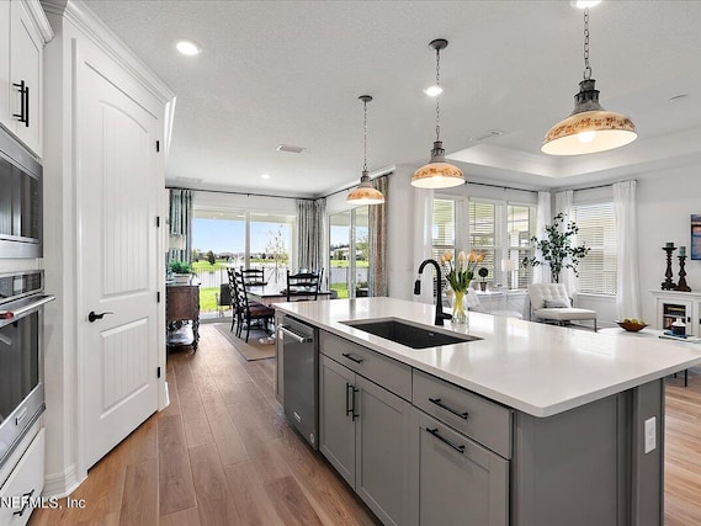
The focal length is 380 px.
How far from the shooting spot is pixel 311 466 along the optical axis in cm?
234

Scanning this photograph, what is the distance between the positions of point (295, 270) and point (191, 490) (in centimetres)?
654

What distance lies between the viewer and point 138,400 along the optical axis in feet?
9.11

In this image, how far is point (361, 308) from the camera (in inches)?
117

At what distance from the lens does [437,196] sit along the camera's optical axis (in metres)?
6.35

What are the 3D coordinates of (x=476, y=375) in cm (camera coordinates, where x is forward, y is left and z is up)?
(132, -44, -39)

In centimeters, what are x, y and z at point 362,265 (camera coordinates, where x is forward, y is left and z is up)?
(719, -23, -5)

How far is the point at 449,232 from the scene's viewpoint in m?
6.57

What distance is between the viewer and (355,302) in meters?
3.32

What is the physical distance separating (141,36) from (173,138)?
227cm

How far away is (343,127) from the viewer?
4113mm

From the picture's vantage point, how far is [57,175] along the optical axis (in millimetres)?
2027

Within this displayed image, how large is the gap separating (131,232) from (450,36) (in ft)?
8.34

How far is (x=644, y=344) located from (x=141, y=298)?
310cm

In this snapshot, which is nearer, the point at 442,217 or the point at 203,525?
the point at 203,525

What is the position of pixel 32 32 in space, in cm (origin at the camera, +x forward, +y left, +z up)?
(182, 155, 112)

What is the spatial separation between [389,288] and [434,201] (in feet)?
5.50

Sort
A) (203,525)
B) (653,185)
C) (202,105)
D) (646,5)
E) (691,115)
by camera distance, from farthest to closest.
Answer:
(653,185), (691,115), (202,105), (646,5), (203,525)

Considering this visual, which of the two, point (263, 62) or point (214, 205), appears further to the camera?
point (214, 205)

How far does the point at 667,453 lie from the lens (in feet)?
8.26

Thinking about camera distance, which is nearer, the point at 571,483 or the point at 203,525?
the point at 571,483

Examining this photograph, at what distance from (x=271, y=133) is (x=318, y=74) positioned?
5.02 feet

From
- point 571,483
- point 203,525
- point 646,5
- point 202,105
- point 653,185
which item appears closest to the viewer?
point 571,483
